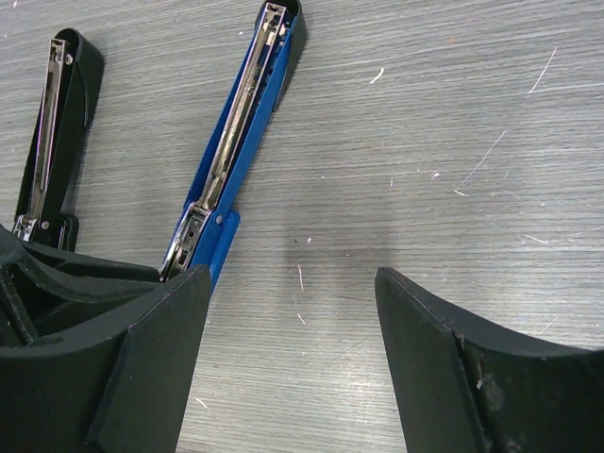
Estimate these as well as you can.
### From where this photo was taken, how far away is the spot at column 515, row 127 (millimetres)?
211

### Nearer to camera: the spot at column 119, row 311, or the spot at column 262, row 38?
spot at column 119, row 311

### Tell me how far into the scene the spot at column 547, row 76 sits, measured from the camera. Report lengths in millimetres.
208

